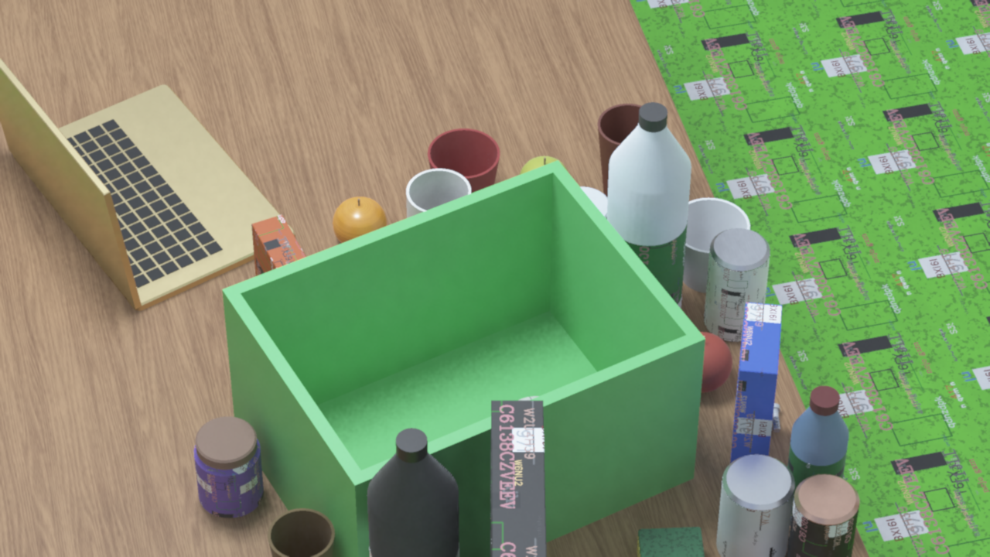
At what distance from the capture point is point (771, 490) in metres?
2.92

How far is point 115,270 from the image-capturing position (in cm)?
322.1

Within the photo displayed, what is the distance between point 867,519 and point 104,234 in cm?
124.8

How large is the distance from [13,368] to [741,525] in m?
0.84

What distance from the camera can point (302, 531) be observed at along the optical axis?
2.93 meters

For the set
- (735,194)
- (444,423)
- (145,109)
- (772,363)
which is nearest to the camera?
(772,363)

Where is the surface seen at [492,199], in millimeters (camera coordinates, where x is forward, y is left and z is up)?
(3061, 3, 85)

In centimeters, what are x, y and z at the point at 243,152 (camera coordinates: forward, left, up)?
(342.1, 30.0, 15.0)

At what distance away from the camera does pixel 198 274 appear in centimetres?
326.4

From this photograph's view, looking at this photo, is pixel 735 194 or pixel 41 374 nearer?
pixel 41 374

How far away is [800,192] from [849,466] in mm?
545

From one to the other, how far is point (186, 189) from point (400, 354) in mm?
378

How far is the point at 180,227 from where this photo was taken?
331.4cm

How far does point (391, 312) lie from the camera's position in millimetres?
3100

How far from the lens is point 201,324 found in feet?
10.59

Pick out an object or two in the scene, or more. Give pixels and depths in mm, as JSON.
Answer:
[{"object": "jar", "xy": [228, 467], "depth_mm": 2970}, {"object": "bottle", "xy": [652, 197], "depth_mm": 3045}]

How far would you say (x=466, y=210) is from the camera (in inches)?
120.12

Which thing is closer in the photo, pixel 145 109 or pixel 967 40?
pixel 145 109
